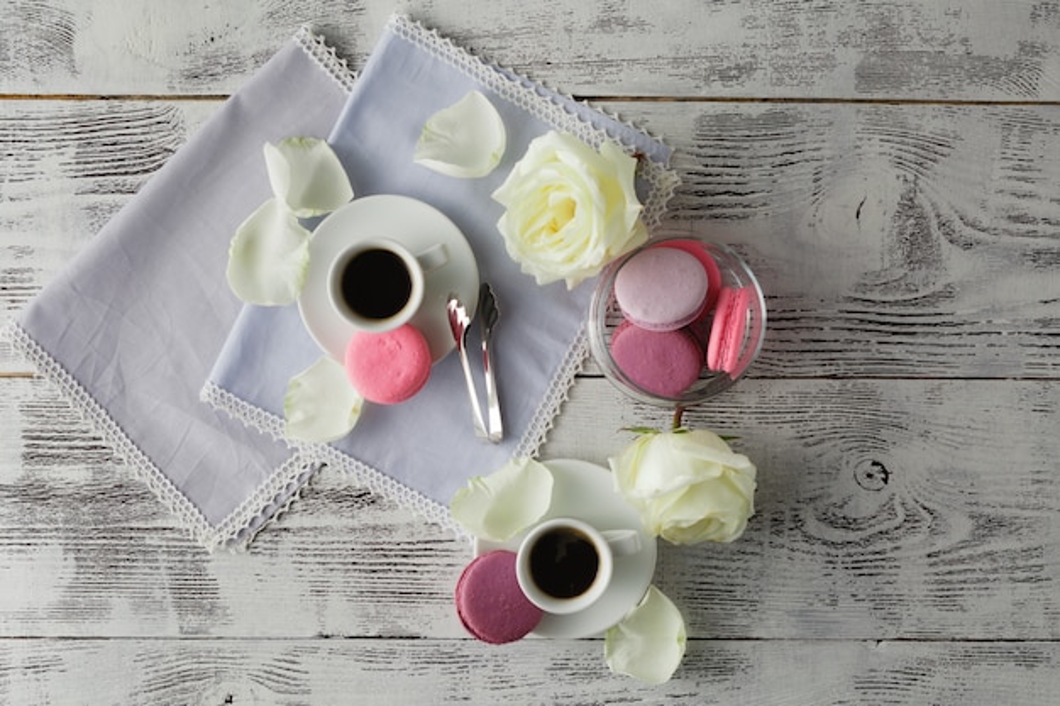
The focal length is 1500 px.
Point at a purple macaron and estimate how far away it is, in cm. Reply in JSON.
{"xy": [661, 288], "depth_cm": 88.0}
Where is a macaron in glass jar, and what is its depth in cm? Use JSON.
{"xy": [676, 320], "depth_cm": 87.9}
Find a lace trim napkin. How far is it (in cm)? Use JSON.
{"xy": [529, 312], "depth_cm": 92.8}
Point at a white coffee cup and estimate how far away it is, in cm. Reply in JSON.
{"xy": [569, 562], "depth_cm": 89.7}
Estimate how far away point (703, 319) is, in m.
0.90
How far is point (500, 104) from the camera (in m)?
0.93
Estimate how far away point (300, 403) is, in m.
0.91
